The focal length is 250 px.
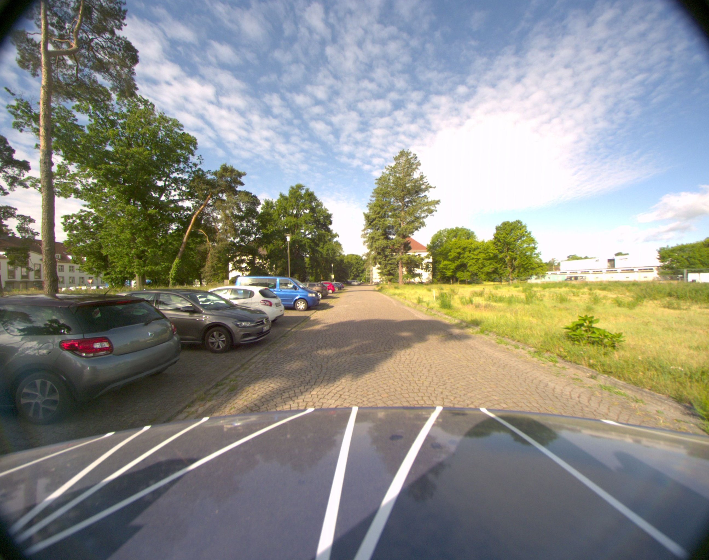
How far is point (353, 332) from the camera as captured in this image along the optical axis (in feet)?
26.0

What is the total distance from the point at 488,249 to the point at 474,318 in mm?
42209

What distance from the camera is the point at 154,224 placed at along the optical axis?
3569 centimetres

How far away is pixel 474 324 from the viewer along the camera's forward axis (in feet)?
27.7

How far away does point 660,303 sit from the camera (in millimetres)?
11390

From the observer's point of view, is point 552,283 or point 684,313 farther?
point 552,283

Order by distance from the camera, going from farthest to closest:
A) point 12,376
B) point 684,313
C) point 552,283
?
point 552,283 > point 684,313 > point 12,376

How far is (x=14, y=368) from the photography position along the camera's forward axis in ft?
8.87

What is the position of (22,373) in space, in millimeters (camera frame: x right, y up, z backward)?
(-3606, -981, -2689)

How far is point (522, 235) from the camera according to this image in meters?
41.4

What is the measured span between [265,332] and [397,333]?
3812mm

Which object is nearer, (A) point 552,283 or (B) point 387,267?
(A) point 552,283

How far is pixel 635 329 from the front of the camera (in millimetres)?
6925

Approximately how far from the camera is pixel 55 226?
13202 mm

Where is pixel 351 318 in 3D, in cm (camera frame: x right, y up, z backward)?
(-19, -161, -1108)

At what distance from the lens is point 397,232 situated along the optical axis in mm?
55098

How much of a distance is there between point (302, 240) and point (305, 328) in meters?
52.6

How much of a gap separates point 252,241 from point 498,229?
4698 centimetres

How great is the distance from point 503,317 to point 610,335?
3.19 m

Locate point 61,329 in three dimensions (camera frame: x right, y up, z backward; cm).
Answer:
(-351, -56, -297)

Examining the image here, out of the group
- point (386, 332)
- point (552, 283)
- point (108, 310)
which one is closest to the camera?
point (108, 310)

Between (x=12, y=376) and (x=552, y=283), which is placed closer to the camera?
(x=12, y=376)

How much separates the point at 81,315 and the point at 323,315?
9.92 metres
